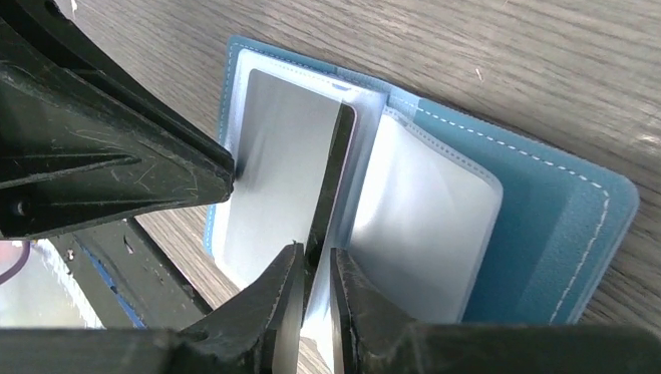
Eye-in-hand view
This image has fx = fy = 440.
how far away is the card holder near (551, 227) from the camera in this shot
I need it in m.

0.109 m

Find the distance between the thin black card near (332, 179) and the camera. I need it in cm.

14.3 cm

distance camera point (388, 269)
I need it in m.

0.133 m

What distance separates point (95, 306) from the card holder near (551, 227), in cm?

33.2 cm

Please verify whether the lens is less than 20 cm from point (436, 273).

yes

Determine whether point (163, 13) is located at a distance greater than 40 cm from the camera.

no

